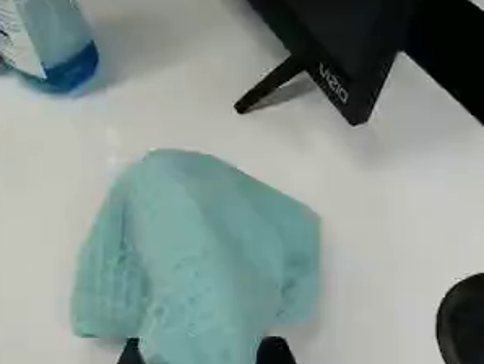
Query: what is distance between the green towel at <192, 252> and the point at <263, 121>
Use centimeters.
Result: 21.9 centimeters
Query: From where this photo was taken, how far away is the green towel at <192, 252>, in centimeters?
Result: 12.5 centimeters
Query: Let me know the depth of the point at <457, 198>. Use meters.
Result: 0.290 meters
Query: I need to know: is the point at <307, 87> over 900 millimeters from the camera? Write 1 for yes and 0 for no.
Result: 0
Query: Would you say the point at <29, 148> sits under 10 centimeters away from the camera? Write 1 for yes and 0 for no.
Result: 0
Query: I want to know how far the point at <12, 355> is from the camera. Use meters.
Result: 0.215 meters
